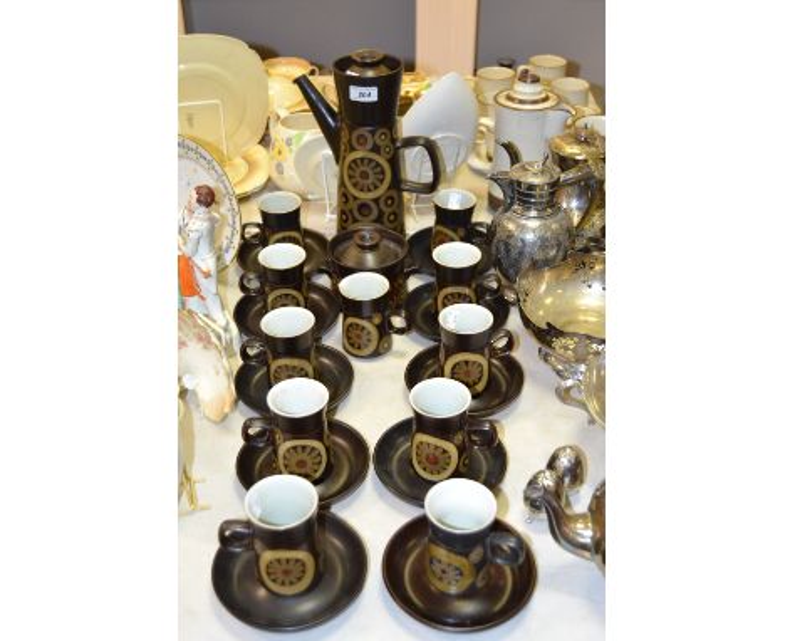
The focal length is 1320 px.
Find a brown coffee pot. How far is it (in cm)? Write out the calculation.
Position in the image: (369, 140)
Endpoints: (351, 54), (388, 229)
Apparent size = √((388 − 351)² + (229 − 54)²) = 179 px
Real size ≈ 26.4 cm
Distance from the camera = focal length × real size / apparent size = 1320 × 26.4 / 179 = 194.7 cm
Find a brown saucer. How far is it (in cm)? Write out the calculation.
Position in the image: (453, 604)
Endpoints: (383, 568), (527, 601)
Apparent size = √((527 − 383)² + (601 − 568)²) = 148 px
Real size ≈ 16.8 cm
Distance from the camera = focal length × real size / apparent size = 1320 × 16.8 / 148 = 149.8 cm
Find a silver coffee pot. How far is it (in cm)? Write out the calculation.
Position in the image: (530, 215)
Endpoints: (512, 284), (545, 155)
Apparent size = √((545 − 512)² + (284 − 155)²) = 133 px
Real size ≈ 19.2 cm
Distance from the camera = focal length × real size / apparent size = 1320 × 19.2 / 133 = 190.6 cm
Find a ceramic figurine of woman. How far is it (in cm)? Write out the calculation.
Position in the image: (202, 260)
Endpoints: (192, 190), (223, 341)
Apparent size = √((223 − 192)² + (341 − 190)²) = 154 px
Real size ≈ 20.9 cm
Distance from the camera = focal length × real size / apparent size = 1320 × 20.9 / 154 = 179.1 cm
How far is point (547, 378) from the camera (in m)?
1.810
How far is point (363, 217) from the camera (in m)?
1.998
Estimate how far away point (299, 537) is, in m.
1.464
